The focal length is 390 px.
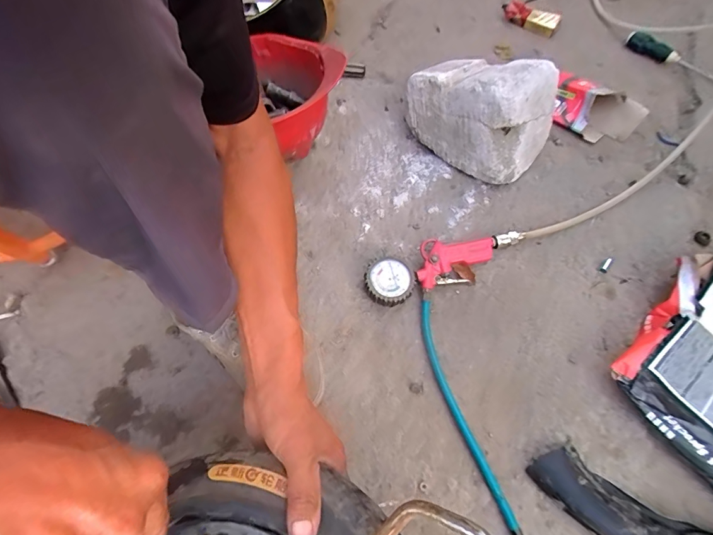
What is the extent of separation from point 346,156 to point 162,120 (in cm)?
53.4

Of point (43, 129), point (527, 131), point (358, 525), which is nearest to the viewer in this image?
point (43, 129)

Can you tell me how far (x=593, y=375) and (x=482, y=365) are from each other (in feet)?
0.470

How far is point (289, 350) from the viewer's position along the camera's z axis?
1.207 ft

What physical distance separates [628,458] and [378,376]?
0.314 meters

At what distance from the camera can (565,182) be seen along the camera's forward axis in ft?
2.154

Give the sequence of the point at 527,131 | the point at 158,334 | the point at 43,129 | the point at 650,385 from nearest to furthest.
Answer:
the point at 43,129 < the point at 650,385 < the point at 158,334 < the point at 527,131

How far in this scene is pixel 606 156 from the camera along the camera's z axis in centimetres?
68.9

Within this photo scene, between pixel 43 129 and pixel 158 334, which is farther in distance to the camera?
pixel 158 334

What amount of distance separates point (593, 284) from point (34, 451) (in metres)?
0.641

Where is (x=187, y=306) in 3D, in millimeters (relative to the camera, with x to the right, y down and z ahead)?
(-130, 30, 304)

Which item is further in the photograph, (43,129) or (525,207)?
(525,207)

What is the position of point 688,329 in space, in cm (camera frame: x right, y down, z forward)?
(41.5, 7.8, 49.3)

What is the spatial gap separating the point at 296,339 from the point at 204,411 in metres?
0.236

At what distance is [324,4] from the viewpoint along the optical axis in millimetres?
652

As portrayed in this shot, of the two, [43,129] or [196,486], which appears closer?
[43,129]

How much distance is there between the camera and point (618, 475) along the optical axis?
46.9 centimetres

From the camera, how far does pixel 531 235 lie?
610 millimetres

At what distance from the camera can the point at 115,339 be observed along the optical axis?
0.565m

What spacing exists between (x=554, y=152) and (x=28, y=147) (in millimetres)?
737

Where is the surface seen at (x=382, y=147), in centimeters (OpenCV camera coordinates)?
(4.5, -21.2, 70.1)

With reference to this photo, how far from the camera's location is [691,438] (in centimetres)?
45.8

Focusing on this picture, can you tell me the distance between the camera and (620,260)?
592mm
